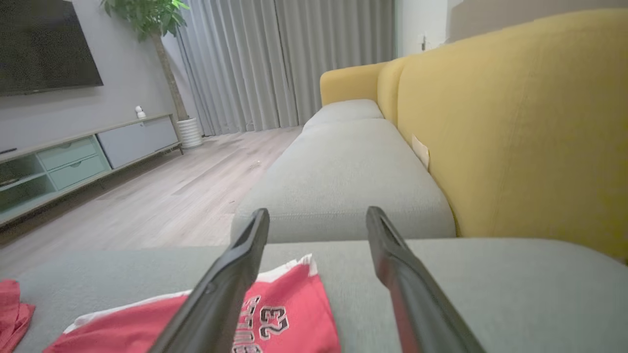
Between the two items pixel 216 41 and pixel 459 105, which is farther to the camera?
pixel 216 41

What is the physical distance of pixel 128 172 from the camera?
8.451ft

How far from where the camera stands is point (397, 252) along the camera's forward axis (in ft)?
0.265

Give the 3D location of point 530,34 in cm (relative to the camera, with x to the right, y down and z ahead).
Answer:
(34.8, -26.0, 36.7)

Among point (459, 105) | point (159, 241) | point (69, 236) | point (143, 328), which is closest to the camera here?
point (143, 328)

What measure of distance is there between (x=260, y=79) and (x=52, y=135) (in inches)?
95.91

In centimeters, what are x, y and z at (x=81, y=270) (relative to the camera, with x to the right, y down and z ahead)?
(-42.9, 13.7, 42.8)

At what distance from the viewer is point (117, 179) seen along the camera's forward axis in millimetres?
2380

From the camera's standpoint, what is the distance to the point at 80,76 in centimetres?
206.2

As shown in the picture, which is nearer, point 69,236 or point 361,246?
point 361,246

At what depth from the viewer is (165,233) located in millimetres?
1271

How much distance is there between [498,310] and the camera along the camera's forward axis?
0.251 m

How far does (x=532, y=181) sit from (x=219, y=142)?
3521 millimetres

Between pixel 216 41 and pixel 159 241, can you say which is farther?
pixel 216 41

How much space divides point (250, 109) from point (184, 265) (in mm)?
3713

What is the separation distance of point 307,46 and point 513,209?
3535mm

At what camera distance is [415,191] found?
58.9 centimetres

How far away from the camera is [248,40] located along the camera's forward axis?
3.295 meters

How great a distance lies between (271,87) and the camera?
3546 mm

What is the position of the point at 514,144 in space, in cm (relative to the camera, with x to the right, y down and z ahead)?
(33.2, -8.5, 39.2)

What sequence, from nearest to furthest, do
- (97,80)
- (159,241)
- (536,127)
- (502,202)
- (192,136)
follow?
(536,127), (502,202), (159,241), (97,80), (192,136)

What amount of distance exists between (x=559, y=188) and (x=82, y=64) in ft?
10.668

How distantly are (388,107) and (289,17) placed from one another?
252.1cm
